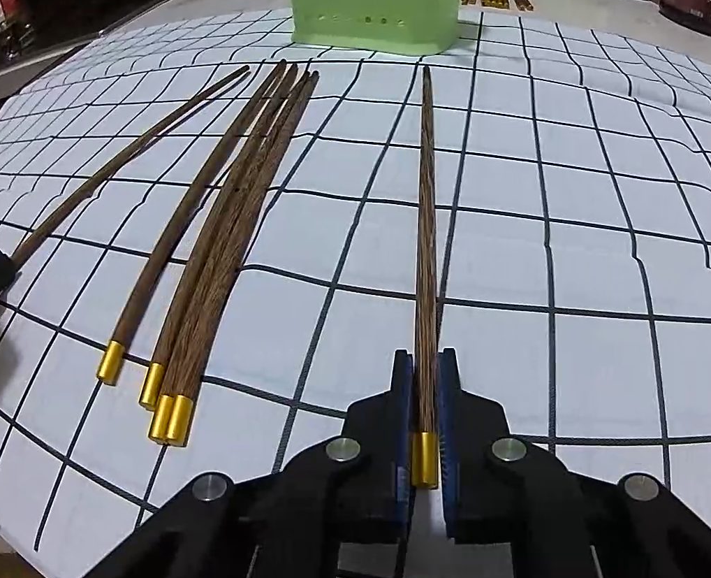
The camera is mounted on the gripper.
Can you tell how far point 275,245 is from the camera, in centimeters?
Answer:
I'd say 17.3 centimeters.
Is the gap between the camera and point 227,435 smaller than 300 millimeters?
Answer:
yep
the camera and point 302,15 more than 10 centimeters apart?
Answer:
yep
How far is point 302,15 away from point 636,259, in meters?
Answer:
I'd say 0.314 meters.
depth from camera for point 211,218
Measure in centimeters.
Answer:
That's 18.4 centimeters.
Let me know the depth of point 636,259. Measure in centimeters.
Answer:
Estimated at 14.9 centimeters.
